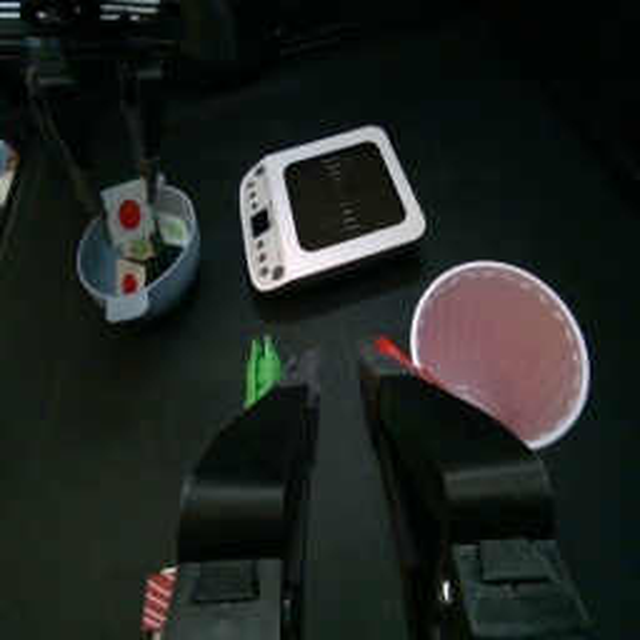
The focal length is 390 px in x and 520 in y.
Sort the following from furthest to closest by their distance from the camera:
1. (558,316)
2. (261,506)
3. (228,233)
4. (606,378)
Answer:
1. (228,233)
2. (606,378)
3. (558,316)
4. (261,506)

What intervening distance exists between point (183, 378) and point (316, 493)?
0.165 m

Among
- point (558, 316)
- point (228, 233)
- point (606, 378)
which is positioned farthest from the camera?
point (228, 233)

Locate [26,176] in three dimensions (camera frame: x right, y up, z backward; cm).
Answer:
(-44.6, 16.0, -58.6)

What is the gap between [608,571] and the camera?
11.62 inches

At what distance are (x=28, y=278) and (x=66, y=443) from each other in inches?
8.06

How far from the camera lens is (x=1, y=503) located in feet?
1.168

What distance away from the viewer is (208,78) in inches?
24.58

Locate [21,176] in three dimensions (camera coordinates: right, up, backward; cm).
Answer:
(-45.2, 16.0, -58.3)

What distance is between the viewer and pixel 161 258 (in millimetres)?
436

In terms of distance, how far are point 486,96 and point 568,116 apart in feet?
0.375

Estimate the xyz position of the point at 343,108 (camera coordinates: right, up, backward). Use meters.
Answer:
(0.033, 0.239, -0.596)

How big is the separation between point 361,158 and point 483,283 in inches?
8.94

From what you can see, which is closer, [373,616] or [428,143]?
[373,616]

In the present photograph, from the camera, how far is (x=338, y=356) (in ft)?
1.311

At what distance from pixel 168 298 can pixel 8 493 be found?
19.6 cm

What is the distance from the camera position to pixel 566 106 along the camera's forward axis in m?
0.548

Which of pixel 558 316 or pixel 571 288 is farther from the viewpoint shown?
pixel 571 288

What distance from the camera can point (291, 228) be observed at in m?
0.431

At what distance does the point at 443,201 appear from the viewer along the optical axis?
0.493m

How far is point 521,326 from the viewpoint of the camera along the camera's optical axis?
0.304 m

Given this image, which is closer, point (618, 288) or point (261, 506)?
point (261, 506)

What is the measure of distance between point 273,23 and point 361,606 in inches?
25.52
